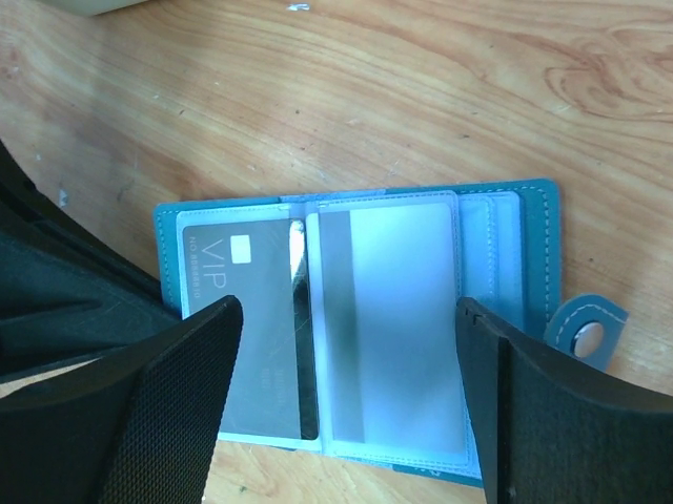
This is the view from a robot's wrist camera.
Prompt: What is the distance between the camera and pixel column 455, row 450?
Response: 0.154 metres

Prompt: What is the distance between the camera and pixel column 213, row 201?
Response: 0.186 metres

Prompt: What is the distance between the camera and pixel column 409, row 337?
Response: 0.157 metres

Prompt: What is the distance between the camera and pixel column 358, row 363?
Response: 0.166 metres

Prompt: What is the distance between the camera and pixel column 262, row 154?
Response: 0.189 metres

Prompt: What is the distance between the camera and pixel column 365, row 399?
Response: 0.165 metres

